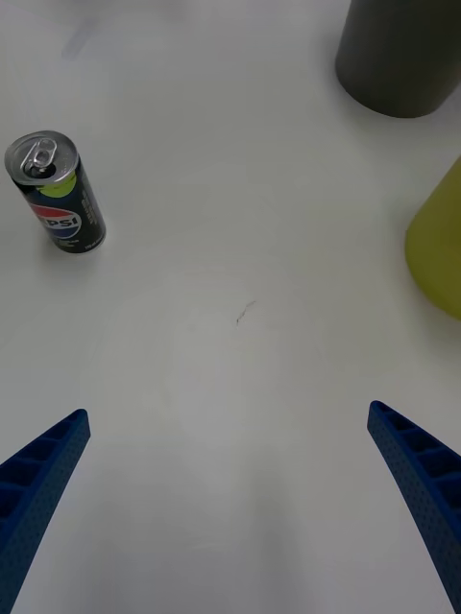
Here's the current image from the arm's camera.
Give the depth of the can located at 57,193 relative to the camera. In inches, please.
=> 11.0 in
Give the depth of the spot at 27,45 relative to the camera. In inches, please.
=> 17.5 in
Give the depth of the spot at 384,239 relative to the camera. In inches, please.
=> 15.8 in
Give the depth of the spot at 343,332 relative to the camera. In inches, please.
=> 14.1 in
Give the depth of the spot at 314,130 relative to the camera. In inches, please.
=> 17.6 in
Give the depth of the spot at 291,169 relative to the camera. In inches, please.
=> 16.7 in
